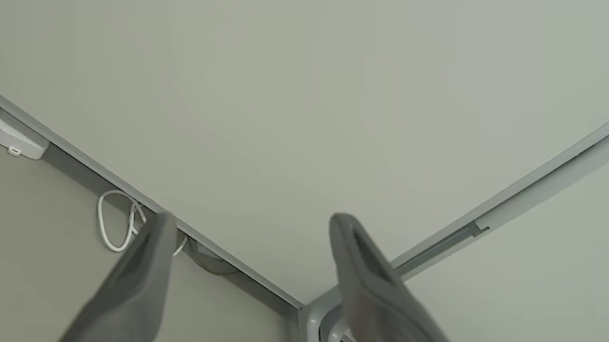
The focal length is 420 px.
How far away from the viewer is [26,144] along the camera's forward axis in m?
0.704

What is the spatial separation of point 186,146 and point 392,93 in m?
0.364

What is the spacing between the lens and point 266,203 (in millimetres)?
807

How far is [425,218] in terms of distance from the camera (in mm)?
854

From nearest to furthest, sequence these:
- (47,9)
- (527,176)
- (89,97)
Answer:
(47,9) < (89,97) < (527,176)

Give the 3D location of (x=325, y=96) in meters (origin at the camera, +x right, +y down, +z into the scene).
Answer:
(0.034, -0.123, 0.703)

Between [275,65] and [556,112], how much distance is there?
0.487 metres

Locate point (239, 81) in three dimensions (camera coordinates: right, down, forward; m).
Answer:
(-0.105, -0.146, 0.677)

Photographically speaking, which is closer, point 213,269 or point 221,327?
point 221,327

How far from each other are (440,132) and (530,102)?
152 mm

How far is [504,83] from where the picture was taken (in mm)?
715

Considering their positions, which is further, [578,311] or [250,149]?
[578,311]

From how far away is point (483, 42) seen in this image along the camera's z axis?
0.675 metres

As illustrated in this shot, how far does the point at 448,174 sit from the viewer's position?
0.802m

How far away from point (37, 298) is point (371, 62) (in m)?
0.620

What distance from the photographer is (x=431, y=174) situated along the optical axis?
0.799 meters

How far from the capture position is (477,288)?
3.161 feet

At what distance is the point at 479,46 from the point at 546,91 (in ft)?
0.496

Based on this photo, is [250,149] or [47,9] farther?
[250,149]

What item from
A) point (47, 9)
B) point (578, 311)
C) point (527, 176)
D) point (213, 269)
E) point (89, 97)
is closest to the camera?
point (47, 9)

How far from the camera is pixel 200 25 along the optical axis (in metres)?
0.629

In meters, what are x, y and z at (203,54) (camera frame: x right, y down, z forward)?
(-0.158, -0.182, 0.650)

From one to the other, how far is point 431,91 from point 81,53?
22.21 inches
